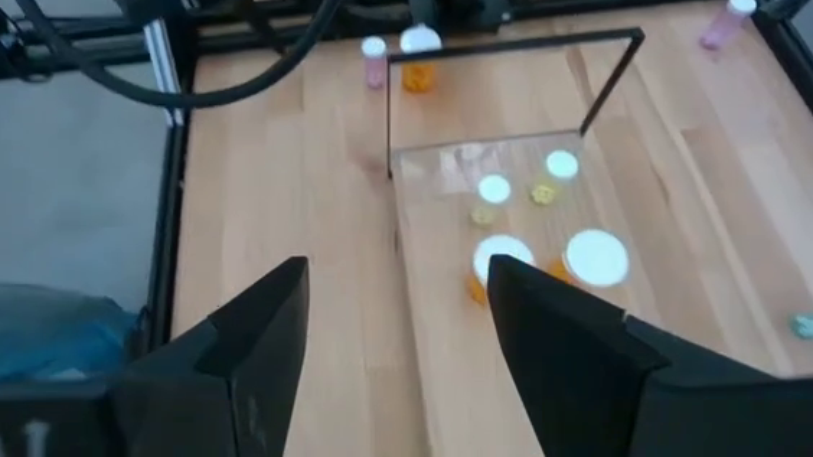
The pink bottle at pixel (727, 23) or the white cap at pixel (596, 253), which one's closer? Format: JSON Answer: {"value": "white cap"}
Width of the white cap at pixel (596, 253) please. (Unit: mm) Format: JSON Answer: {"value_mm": 47}
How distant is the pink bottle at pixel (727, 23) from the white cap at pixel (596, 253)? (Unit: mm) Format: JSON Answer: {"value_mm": 393}
